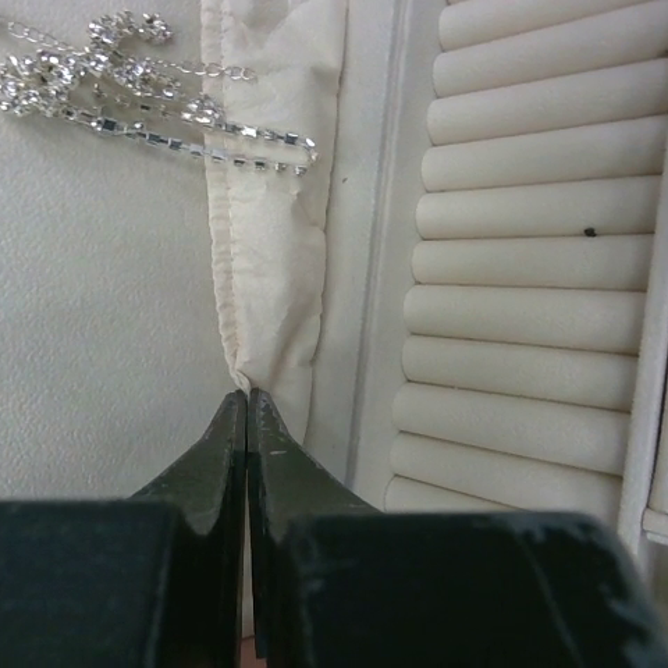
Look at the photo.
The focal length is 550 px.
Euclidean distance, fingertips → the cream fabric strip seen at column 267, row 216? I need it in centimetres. 5.0 centimetres.
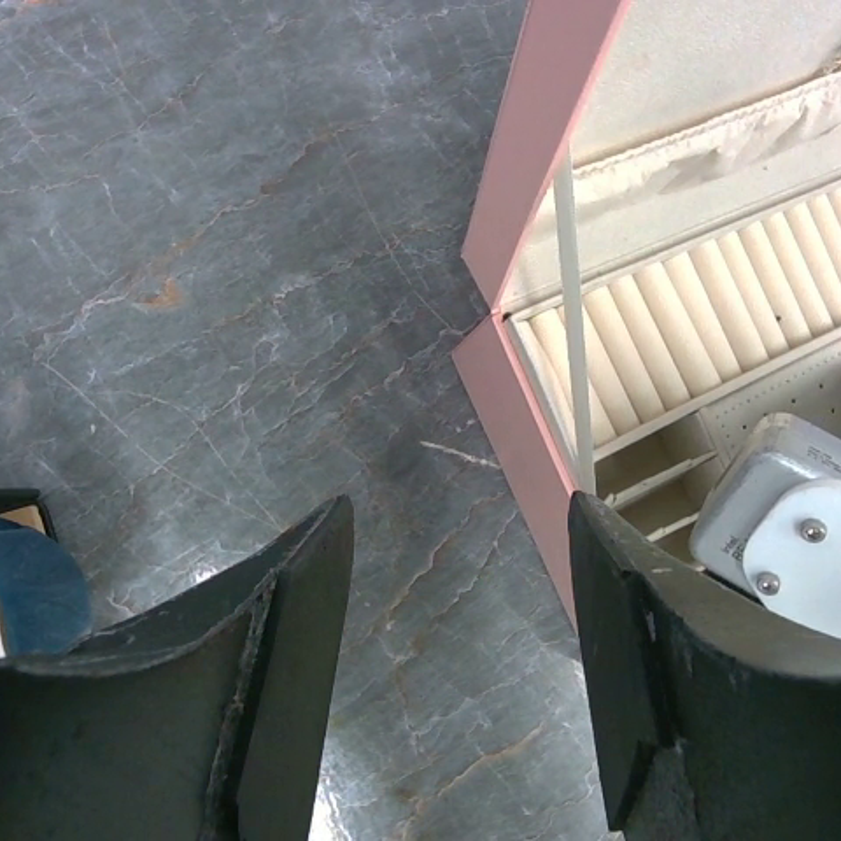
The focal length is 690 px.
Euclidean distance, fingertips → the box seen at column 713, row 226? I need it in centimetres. 20.3 centimetres.
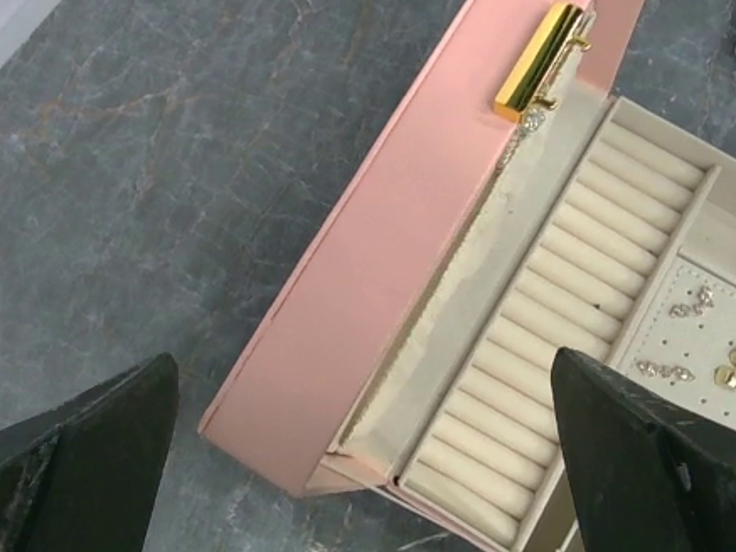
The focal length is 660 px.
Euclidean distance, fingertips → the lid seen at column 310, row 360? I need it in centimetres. 1.3 centimetres.
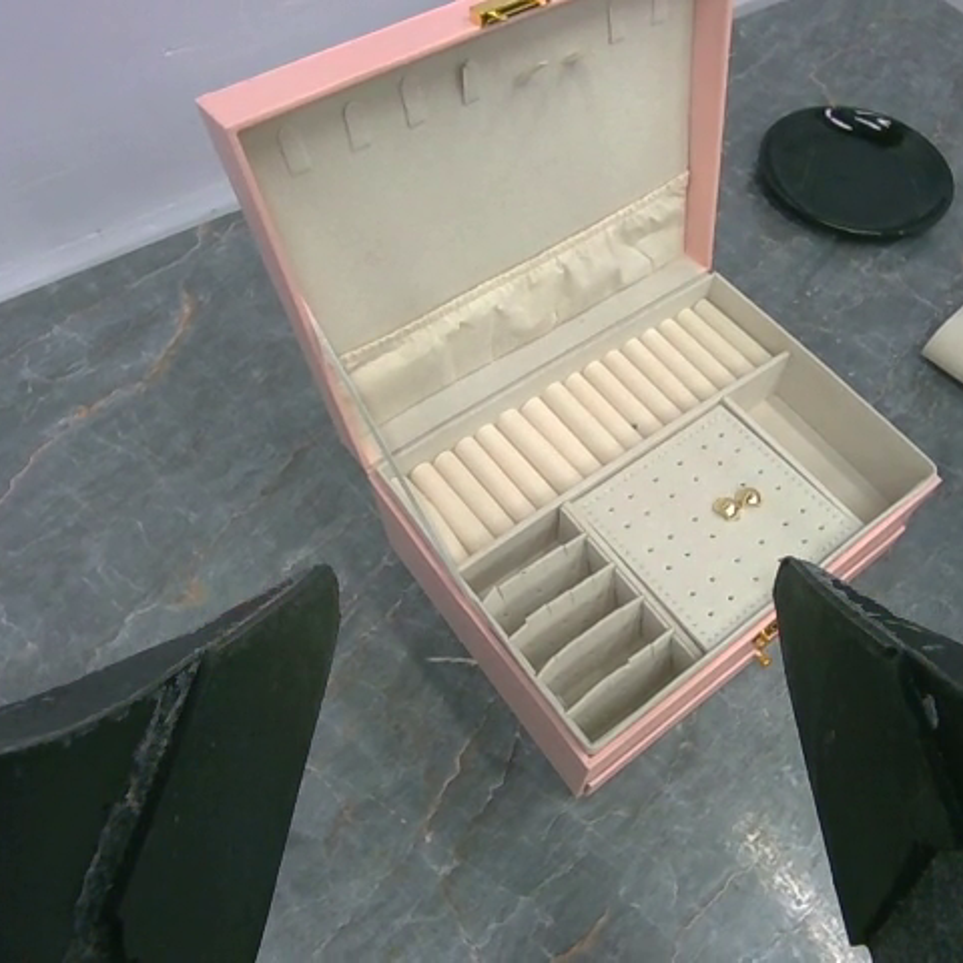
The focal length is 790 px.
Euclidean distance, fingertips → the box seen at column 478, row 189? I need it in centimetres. 24.5 centimetres.
